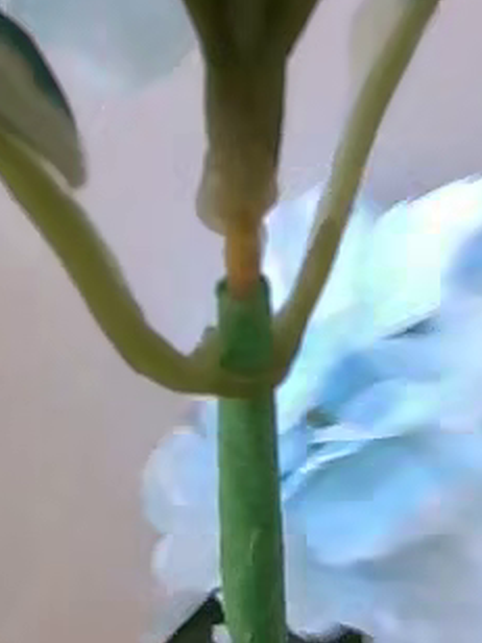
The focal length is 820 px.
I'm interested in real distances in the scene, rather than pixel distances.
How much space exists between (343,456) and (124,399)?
72mm

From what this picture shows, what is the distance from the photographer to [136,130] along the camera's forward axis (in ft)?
0.663

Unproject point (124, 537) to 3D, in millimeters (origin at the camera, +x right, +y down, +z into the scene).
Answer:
(-32, 60, 234)

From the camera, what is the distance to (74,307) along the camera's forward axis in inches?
8.29

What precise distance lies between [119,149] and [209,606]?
13.6 centimetres

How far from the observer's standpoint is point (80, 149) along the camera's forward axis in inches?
7.85

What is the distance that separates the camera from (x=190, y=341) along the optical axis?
222 mm

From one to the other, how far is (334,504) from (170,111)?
103 millimetres

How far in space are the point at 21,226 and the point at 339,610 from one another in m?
0.114

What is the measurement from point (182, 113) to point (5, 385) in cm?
8.2

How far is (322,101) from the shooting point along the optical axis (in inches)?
8.40

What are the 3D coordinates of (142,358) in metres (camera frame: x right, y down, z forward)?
(-0.026, 0.009, 0.220)

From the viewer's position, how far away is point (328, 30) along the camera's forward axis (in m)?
0.208

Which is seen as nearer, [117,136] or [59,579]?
[117,136]

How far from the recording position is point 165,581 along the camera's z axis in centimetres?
24.1

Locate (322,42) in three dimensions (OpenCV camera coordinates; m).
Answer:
(0.021, -0.073, 0.209)

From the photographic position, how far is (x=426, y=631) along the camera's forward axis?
0.153 m

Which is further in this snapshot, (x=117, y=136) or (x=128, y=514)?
(x=128, y=514)

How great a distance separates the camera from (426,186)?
9.01 inches

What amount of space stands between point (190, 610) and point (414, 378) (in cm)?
11.9
